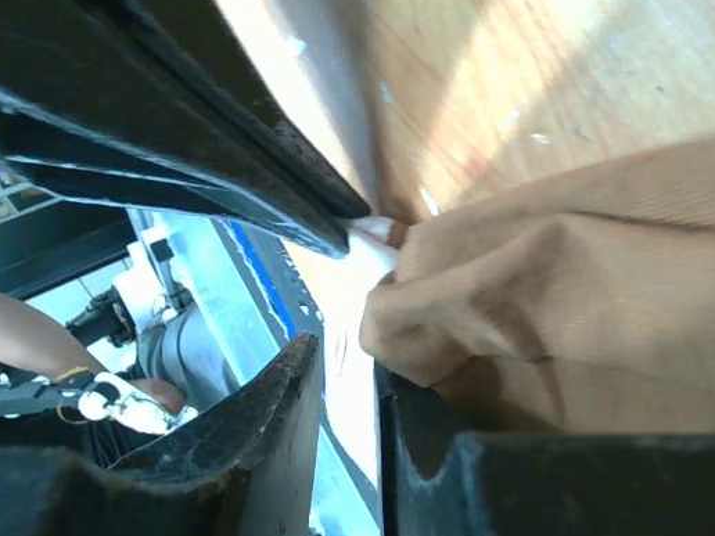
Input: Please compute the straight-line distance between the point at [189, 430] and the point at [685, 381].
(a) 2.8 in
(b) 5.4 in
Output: (a)
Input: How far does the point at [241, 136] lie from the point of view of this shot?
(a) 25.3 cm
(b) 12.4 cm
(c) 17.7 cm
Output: (b)
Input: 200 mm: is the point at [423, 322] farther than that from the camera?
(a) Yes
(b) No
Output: (b)
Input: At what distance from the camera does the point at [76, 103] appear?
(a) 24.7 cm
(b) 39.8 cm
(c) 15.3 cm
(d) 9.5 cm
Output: (d)
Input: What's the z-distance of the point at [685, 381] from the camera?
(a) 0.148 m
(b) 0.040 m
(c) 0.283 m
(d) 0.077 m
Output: (d)
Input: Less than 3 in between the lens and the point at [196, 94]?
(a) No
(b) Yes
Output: (a)
